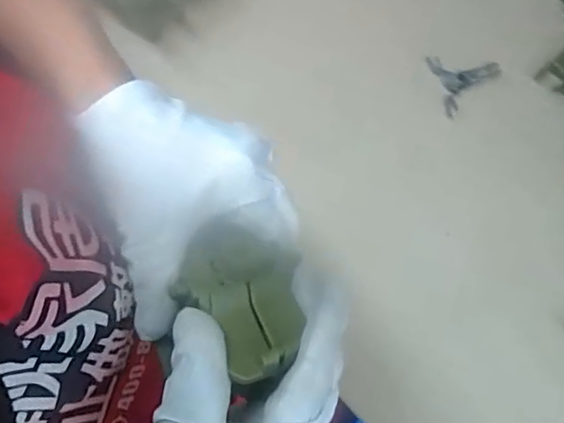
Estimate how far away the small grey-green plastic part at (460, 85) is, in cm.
60.5
